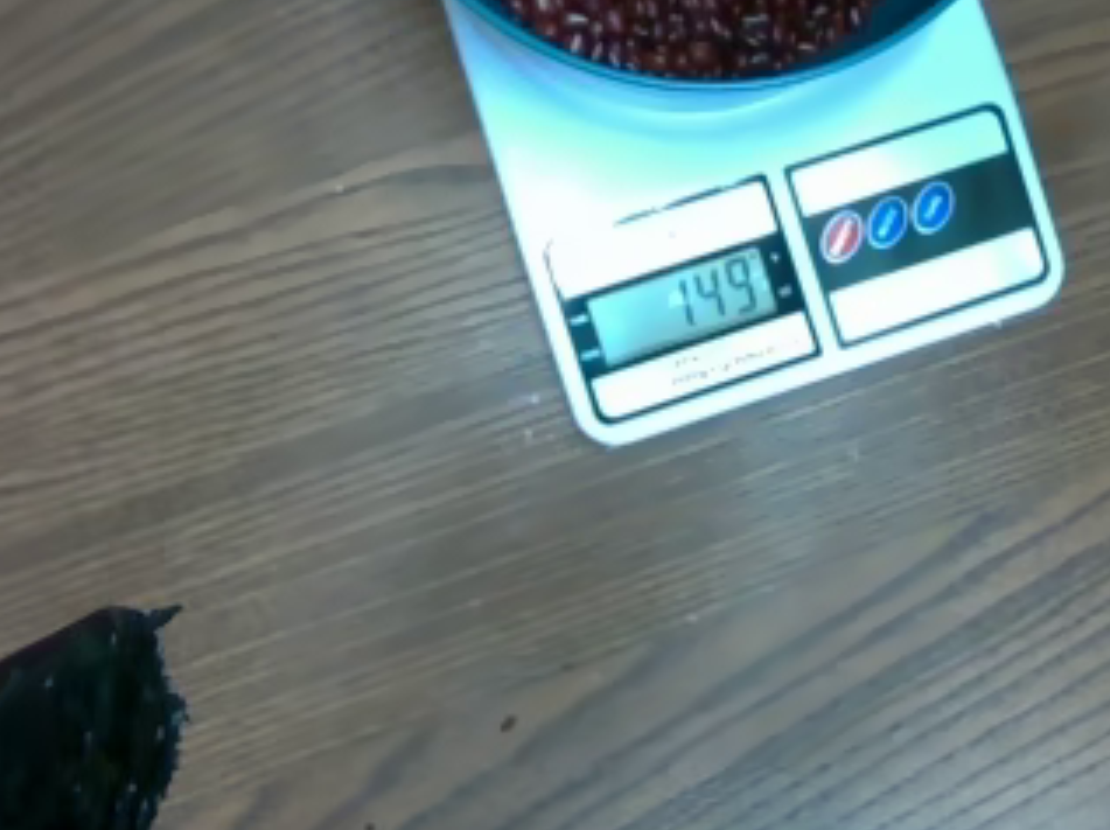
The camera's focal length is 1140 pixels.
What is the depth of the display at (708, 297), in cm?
33.2
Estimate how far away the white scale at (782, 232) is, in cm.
33.9
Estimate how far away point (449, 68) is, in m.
0.355
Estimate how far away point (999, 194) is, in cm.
34.2
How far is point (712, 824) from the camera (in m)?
0.335
